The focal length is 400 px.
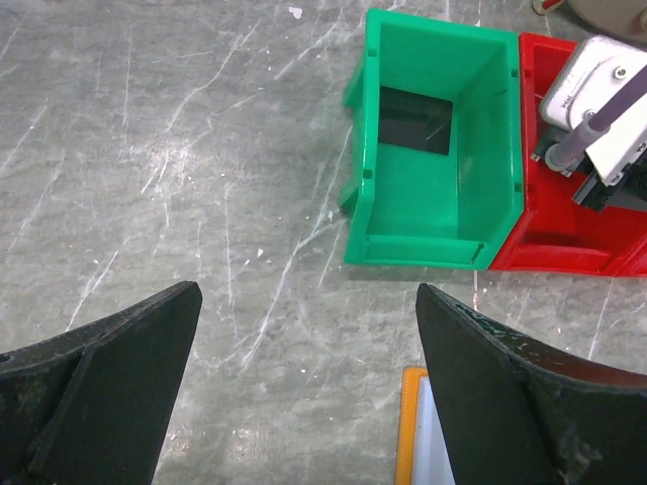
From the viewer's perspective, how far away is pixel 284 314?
32.3 cm

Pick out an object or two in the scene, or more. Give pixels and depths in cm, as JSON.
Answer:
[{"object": "dark card", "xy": [414, 118], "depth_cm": 36.0}, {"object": "green bin", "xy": [435, 202], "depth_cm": 35.5}]

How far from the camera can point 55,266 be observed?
30.0 cm

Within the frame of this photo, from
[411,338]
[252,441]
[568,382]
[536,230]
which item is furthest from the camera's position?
[536,230]

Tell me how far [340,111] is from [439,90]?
0.092 m

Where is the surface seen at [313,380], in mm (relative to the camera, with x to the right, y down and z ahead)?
(-7, 110, 320)

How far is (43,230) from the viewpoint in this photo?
0.302 meters

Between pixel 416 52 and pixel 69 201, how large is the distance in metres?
0.297

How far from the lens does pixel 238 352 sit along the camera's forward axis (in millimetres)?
314

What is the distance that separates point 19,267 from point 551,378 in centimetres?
35.4

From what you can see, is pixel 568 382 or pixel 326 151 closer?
pixel 568 382

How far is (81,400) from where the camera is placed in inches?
3.04

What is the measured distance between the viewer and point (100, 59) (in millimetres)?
326

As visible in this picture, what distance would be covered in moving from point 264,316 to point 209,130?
0.162 m

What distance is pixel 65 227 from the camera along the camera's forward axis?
305 millimetres

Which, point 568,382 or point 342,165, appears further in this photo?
point 342,165

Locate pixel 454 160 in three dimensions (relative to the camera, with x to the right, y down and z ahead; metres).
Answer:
(0.121, -0.078, 0.363)

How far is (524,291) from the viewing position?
0.359 m
